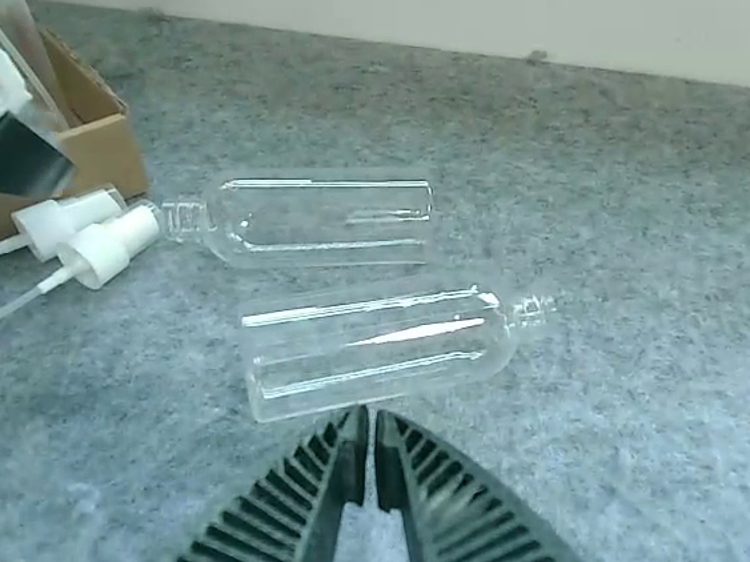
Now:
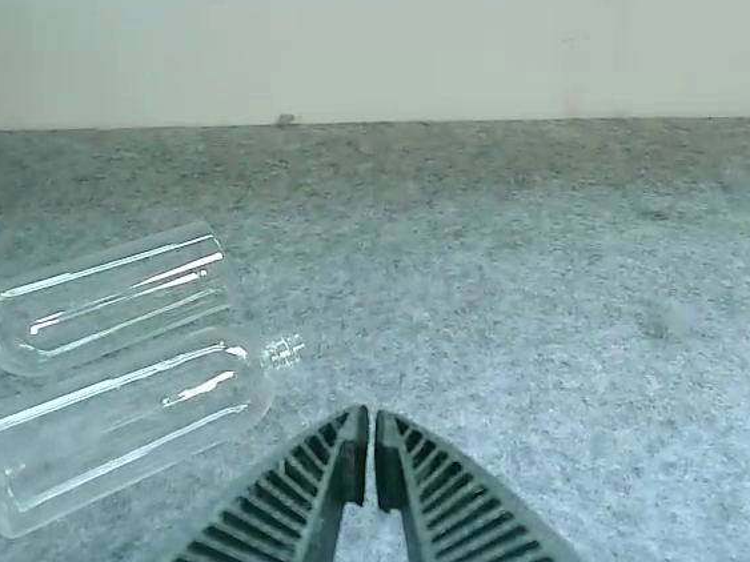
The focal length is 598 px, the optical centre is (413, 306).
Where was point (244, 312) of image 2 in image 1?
[483, 249]
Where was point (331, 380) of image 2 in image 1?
[566, 338]
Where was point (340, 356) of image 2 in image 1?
[577, 315]
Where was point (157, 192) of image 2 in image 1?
[407, 112]
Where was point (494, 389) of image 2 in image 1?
[745, 392]
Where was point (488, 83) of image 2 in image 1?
out of view
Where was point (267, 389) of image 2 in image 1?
[500, 332]
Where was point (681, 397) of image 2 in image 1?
out of view
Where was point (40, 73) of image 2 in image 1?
out of view
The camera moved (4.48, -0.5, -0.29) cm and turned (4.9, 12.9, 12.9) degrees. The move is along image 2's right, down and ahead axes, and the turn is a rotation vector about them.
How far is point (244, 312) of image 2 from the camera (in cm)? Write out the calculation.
In image 1: (483, 249)
Lens distortion: small
Without the rotation = (483, 249) rotated by (-4.9, -12.9, -12.9) degrees = (340, 301)
Disparity in x = 340 - 244 = 96 px
Pixels from centre = 340 - 413 = -73 px
Depth = (focal length * move right - pixels from centre * move ahead) / disparity = (598 * 4.48 - (-73) * (-0.29)) / 96 = (2679.04 - 21.17) / 96 = 2657.87 / 96 = 27.7 cm
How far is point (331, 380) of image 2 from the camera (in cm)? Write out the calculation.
In image 1: (566, 338)
Lens distortion: small
Without the rotation = (566, 338) rotated by (-4.9, -12.9, -12.9) degrees = (438, 368)
Disparity in x = 438 - 331 = 107 px
Pixels from centre = 438 - 413 = 25 px
Depth = (focal length * move right - pixels from centre * move ahead) / disparity = (598 * 4.48 - 25 * (-0.29)) / 107 = (2679.04 - (-7.25)) / 107 = 2686.29 / 107 = 25.1 cm
